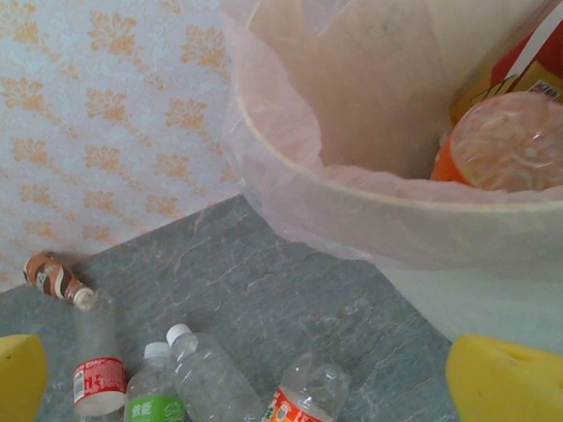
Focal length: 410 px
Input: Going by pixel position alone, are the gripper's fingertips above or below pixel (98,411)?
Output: Above
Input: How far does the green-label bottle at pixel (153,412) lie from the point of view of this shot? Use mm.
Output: Approx. 424 mm
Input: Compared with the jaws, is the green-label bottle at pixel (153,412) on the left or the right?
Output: Left
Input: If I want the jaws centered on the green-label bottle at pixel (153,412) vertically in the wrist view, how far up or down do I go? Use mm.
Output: Down: 313 mm
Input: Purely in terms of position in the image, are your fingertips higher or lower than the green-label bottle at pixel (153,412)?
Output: Higher
